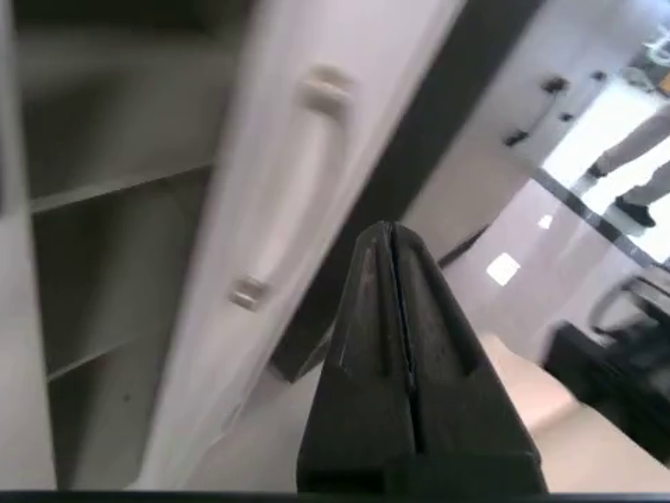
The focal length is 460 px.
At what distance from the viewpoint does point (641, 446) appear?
29.5cm

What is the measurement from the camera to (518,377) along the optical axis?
32.0 centimetres

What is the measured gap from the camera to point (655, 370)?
0.994 ft

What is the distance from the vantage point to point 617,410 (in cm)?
30.8

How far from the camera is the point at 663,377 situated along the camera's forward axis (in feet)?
0.984

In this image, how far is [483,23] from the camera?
0.419 meters

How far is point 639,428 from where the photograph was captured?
297mm

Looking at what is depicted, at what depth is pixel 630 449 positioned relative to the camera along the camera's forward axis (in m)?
0.268

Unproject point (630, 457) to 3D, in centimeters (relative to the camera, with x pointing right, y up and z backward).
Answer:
(17.8, -12.4, -26.4)

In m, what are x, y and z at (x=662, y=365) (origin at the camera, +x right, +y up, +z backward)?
(0.227, -0.079, -0.303)

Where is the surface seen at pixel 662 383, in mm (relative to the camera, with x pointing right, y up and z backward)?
(224, -90, -299)

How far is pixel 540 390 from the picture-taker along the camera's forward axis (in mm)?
310
